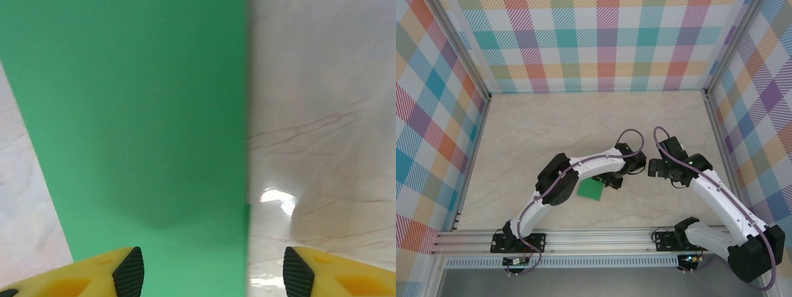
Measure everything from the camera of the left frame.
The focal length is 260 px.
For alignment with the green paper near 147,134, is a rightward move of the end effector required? no
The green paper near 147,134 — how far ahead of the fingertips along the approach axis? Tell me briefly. 3.2 cm more.
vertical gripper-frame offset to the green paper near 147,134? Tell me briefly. Offset is 3.6 cm up.
